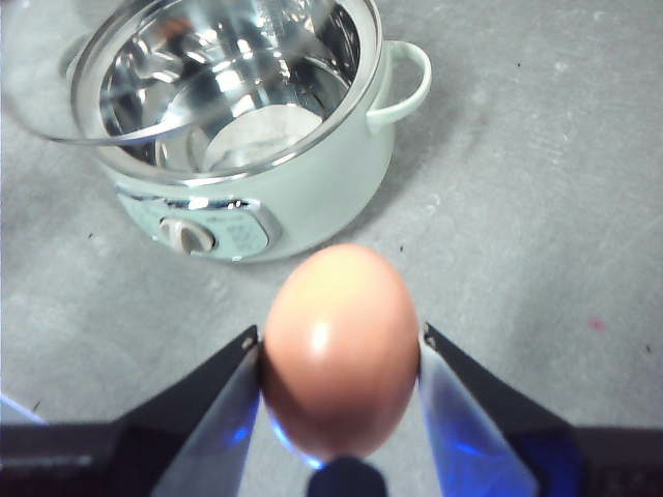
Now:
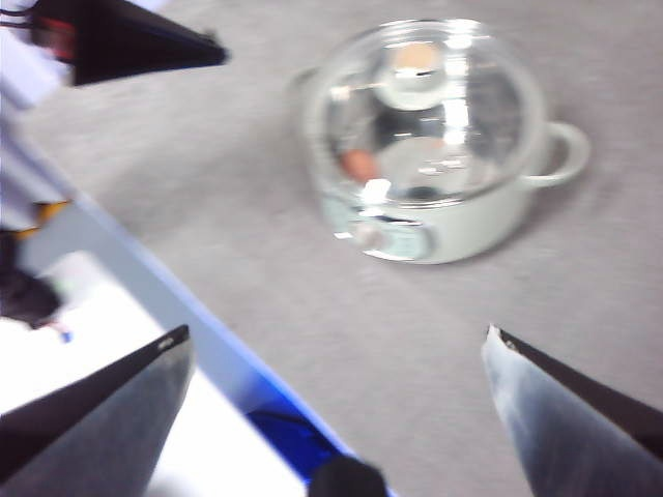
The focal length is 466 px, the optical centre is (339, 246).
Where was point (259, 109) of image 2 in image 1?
[56, 114]
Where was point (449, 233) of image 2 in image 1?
[287, 208]
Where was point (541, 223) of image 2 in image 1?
[413, 178]
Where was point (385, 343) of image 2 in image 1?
hidden
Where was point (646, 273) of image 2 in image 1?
[543, 209]
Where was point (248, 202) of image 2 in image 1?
[49, 231]
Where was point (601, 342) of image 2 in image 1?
[509, 303]
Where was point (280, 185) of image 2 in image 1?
[90, 201]
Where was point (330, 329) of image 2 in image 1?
[175, 373]
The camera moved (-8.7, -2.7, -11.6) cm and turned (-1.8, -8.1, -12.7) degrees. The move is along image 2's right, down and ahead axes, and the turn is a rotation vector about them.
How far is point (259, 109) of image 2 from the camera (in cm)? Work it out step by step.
Match in image 1: (56, 114)
Lens distortion: small
Without the rotation = (56, 114) rotated by (1.8, 8.1, 12.7) degrees = (171, 59)
Shift in x = 171 - 259 = -88 px
Pixels from centre = 171 - 339 = -168 px
Depth = (focal length × move right - pixels from centre × move ahead) / shift = (466 × (-8.7) - (-168) × (-11.6)) / (-88) = (-4054.2 - 1948.8) / (-88) = -6003 / (-88) = 68.2 cm
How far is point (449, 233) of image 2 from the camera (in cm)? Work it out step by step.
Match in image 1: (287, 208)
Lens distortion: small
Without the rotation = (287, 208) rotated by (1.8, 8.1, 12.7) degrees = (364, 190)
Shift in x = 364 - 449 = -85 px
Pixels from centre = 364 - 339 = 25 px
Depth = (focal length × move right - pixels from centre × move ahead) / shift = (466 × (-8.7) - 25 × (-11.6)) / (-85) = (-4054.2 - (-290)) / (-85) = -3764.2 / (-85) = 44.3 cm
